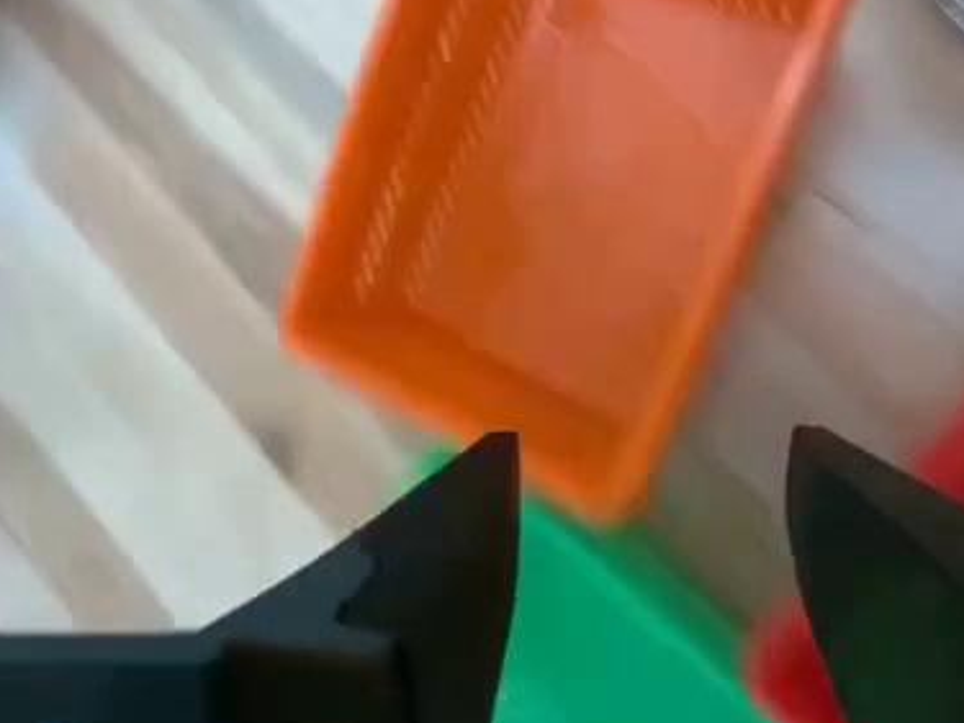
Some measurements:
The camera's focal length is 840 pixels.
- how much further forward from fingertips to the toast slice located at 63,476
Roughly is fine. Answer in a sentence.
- I can't answer that: there isn't a toast slice in the photo.
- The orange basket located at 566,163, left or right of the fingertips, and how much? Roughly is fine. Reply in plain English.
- 0.01 m left to line up with the orange basket located at 566,163.
